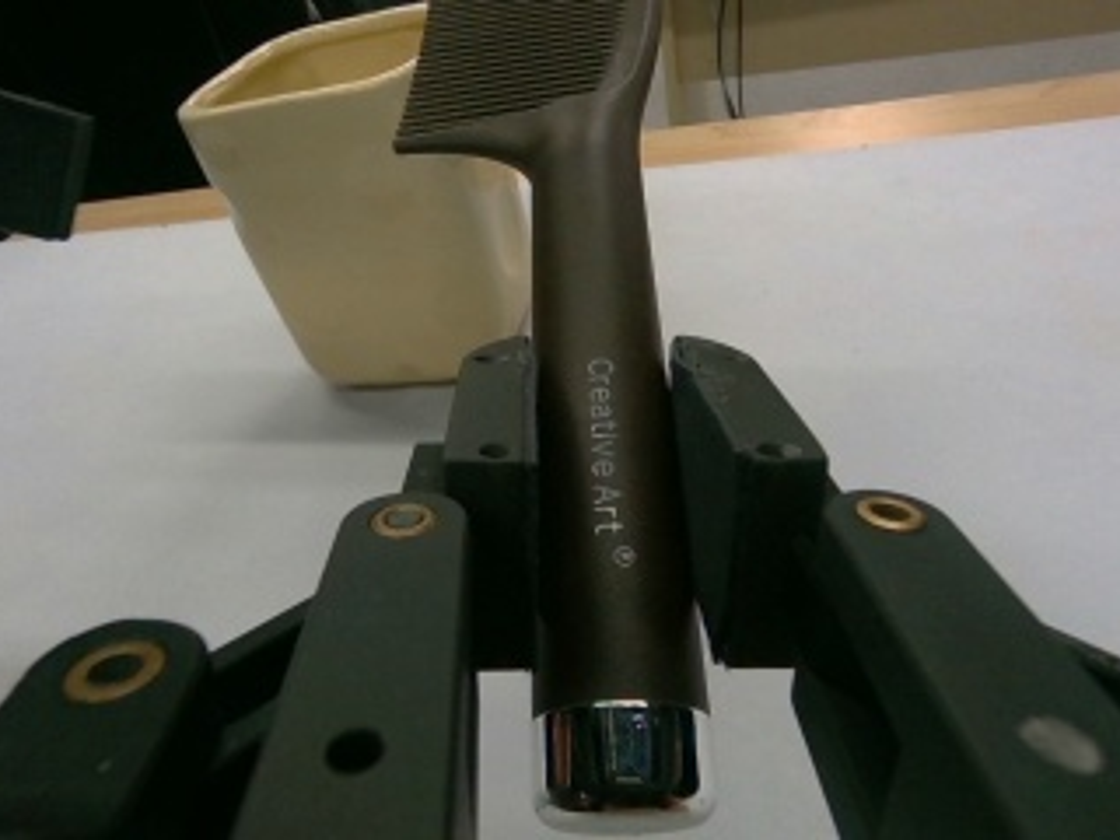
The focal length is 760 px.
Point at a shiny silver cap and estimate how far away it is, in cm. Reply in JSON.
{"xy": [624, 764], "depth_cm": 7.0}
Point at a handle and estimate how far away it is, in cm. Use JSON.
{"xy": [617, 474], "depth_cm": 8.3}
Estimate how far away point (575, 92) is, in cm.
12.4
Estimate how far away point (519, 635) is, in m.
0.07
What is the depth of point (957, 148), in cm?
33.9
